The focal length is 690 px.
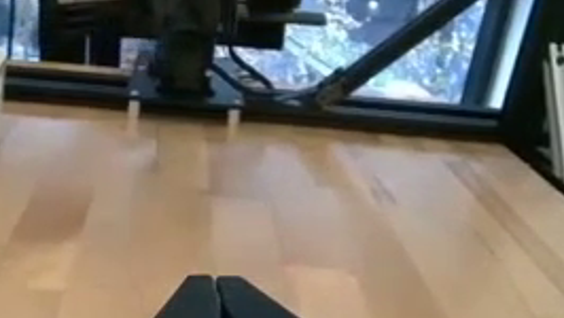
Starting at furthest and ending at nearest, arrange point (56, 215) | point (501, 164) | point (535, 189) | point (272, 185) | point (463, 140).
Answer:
point (463, 140)
point (501, 164)
point (535, 189)
point (272, 185)
point (56, 215)

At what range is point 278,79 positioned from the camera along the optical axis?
31.82 inches

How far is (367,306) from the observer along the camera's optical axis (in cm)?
44.3

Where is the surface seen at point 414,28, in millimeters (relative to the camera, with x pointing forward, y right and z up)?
(748, 129, 132)

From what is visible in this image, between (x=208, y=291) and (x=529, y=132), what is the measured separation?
2.476 ft

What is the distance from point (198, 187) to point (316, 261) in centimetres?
13.8

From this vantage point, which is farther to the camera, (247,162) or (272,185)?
(247,162)

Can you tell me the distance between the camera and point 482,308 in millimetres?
467

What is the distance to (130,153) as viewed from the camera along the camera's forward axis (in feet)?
2.030

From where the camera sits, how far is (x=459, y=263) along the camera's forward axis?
0.520m

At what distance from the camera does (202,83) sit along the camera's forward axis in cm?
74.3

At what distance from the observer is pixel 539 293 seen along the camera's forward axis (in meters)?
0.500

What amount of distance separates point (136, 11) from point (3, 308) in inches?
9.32

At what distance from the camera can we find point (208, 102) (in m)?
0.735

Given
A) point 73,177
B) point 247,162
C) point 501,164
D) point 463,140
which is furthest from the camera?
point 463,140

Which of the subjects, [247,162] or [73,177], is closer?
[73,177]

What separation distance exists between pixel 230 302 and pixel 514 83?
29.35 inches

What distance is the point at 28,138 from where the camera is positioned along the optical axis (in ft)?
2.016

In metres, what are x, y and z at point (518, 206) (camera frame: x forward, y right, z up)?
(0.648, 0.199, -0.043)

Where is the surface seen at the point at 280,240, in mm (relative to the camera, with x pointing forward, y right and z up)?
(508, -3, -60)

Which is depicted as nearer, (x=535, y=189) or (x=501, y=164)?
(x=535, y=189)

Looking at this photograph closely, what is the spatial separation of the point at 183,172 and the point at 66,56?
510mm

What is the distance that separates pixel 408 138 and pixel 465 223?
0.202 m
